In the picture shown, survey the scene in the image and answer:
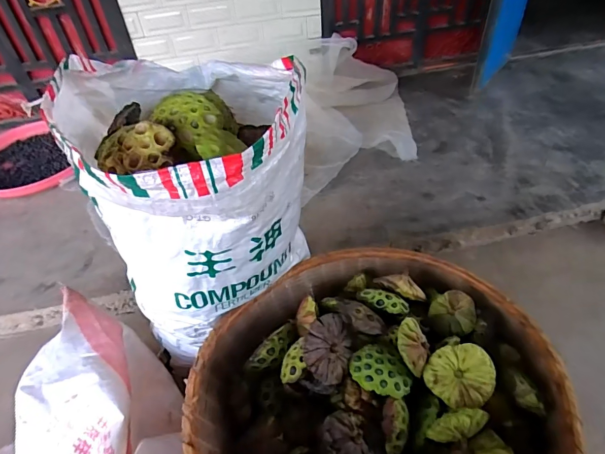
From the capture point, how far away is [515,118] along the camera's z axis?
1.692 meters

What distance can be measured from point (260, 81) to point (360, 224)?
790 millimetres

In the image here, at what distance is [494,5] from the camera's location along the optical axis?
5.068 feet

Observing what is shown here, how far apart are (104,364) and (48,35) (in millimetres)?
1498

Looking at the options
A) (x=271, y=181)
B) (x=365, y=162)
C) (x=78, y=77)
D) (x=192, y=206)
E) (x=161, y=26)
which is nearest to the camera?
(x=192, y=206)

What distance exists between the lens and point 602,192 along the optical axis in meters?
1.284

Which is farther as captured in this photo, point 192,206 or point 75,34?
point 75,34

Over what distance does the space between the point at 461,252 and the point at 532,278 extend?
0.710 feet

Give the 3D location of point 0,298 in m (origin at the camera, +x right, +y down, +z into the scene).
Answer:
(-0.911, 0.217, 1.195)

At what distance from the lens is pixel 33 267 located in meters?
1.259

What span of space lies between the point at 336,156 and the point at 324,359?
42.08 inches

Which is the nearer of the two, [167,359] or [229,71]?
[229,71]

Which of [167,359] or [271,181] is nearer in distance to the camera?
[271,181]

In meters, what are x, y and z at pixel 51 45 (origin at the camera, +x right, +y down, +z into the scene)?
(-1.067, -0.768, 1.680)

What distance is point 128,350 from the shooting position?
0.929m

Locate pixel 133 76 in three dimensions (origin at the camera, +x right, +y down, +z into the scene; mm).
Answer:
(-294, -261, 689)

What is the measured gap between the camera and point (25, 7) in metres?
1.573

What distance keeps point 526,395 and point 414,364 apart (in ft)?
0.617

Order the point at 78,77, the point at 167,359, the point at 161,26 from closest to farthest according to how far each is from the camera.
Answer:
the point at 78,77, the point at 167,359, the point at 161,26

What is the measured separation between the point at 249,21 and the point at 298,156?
1.448m

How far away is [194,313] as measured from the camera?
0.682 metres

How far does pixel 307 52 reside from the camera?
1.889 meters

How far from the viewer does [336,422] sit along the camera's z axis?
0.639 meters
